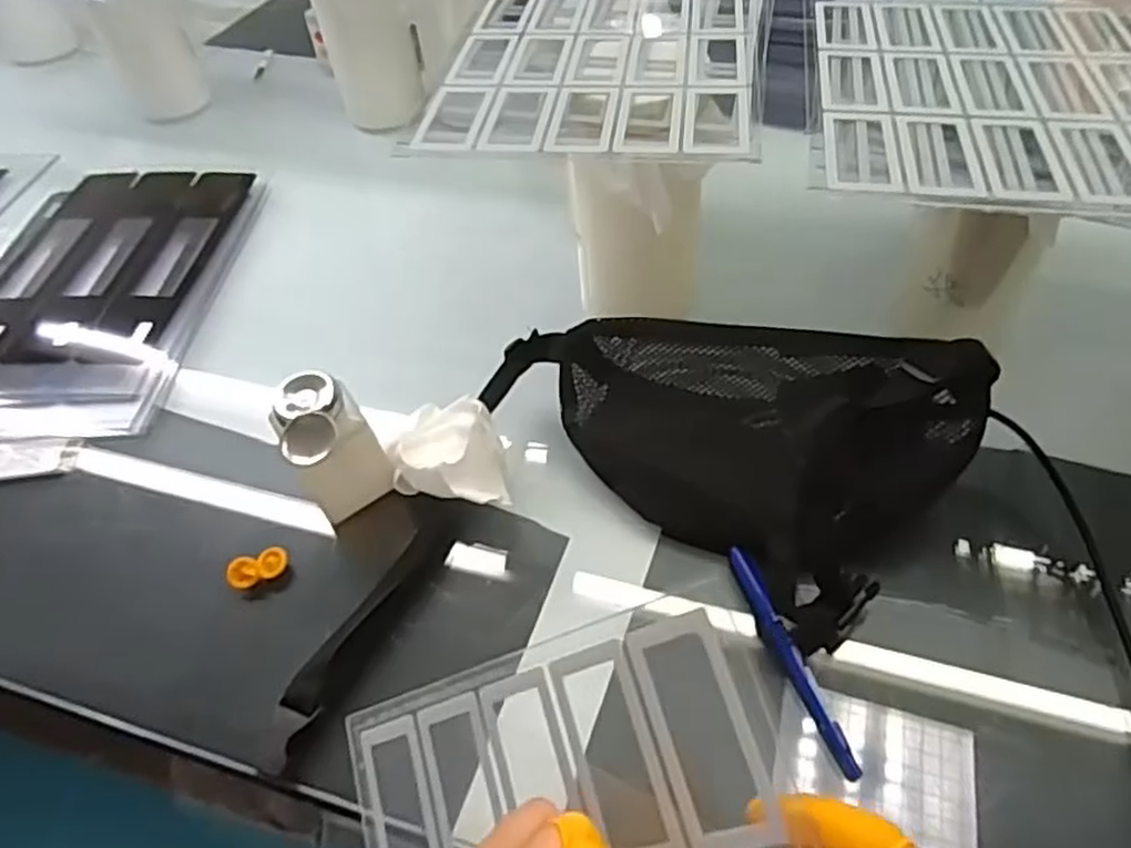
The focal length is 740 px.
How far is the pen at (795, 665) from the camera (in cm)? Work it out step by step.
Opposite edges: (731, 550), (853, 782)
True size across the line of sight ≈ 15.6 cm
Size in the image = √((853 − 731)² + (782 − 550)²) = 262 px
Depth = focal length × true size ÷ size in the image = 740 × 15.6 ÷ 262 = 44.1 cm
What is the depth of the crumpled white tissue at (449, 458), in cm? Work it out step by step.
Opposite edges: (387, 451), (506, 451)
True size across the line of sight ≈ 8.3 cm
Size in the image = 506 − 387 = 119 px
Depth = focal length × true size ÷ size in the image = 740 × 8.3 ÷ 119 = 51.6 cm
